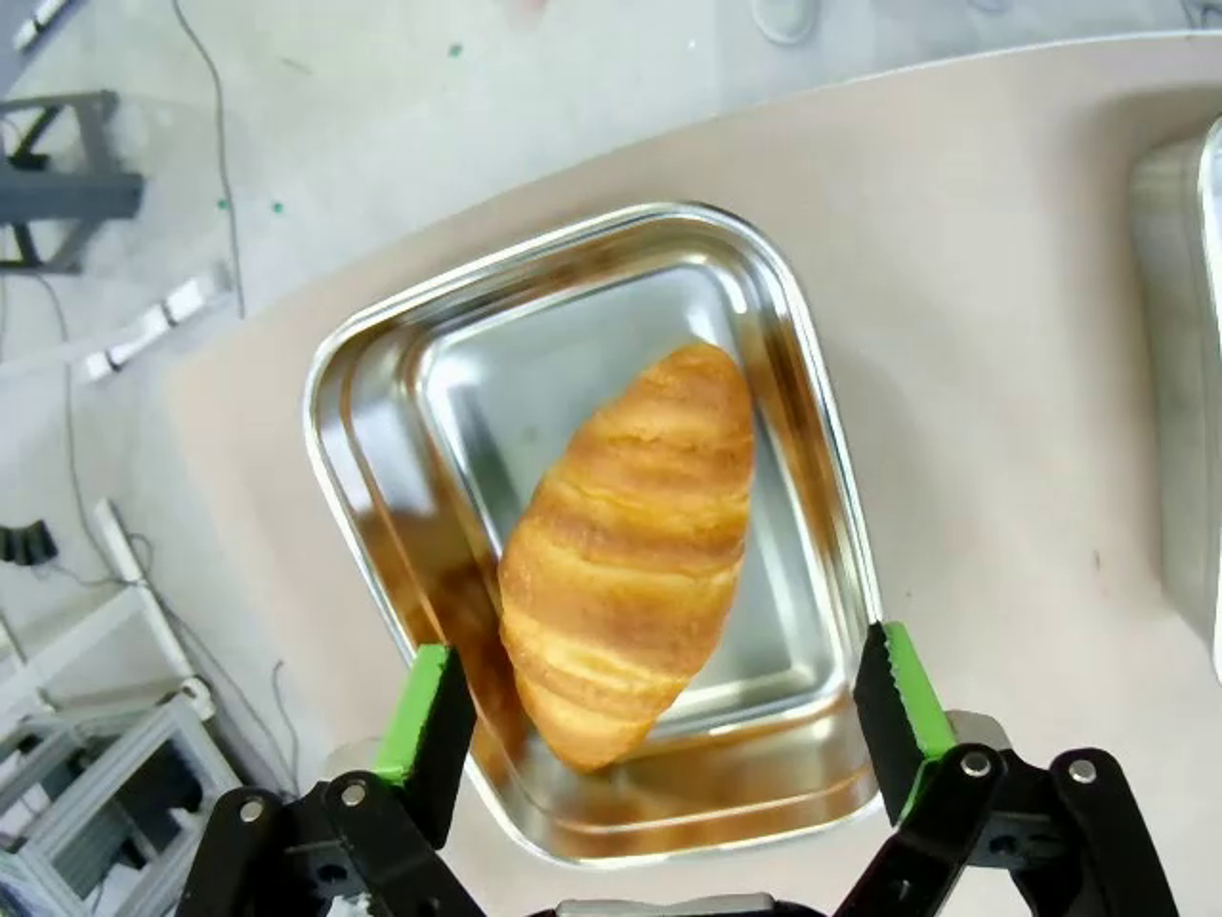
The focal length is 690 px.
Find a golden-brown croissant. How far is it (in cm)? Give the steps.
Location: (631, 543)
Opposite edges: (534, 496), (733, 606)
Size in the image = √((733 − 534)² + (606 − 496)²) = 227 px
Real size ≈ 6.2 cm
Depth = focal length × real size / size in the image = 690 × 6.2 / 227 = 18.8 cm
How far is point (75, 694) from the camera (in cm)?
163.2
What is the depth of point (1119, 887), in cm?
5.9
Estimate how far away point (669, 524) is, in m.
0.175
